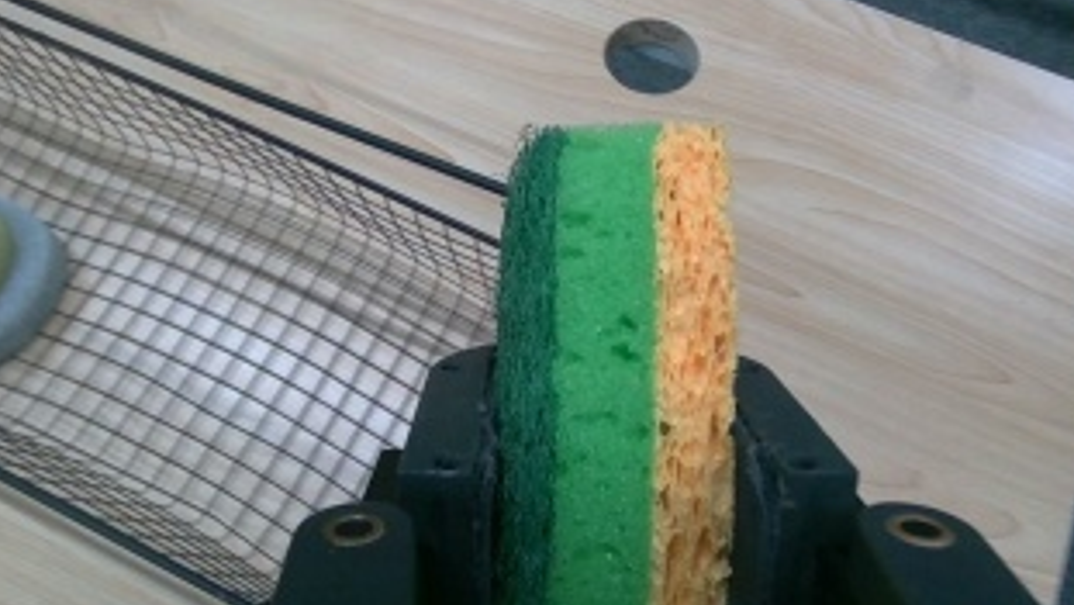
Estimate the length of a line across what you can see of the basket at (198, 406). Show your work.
Actual size ≈ 21.6 cm
Edges: (13, 484), (178, 62)
Size in the image = √((178 - 13)² + (484 - 62)²) = 453 px
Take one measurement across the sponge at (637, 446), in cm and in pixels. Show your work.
Actual size ≈ 2.5 cm
Edges: (503, 442), (731, 449)
Size in the image = √((731 - 503)² + (449 - 442)²) = 228 px
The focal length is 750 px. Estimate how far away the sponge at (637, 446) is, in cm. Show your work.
Distance from the camera = focal length × actual size / size in the image = 750 × 2.5 / 228 = 8.2 cm
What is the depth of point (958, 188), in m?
0.363
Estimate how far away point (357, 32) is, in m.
0.388
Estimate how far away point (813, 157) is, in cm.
36.7
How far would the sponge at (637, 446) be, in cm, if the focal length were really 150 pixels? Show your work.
Distance from the camera = focal length × actual size / size in the image = 150 × 2.5 / 228 = 1.6 cm
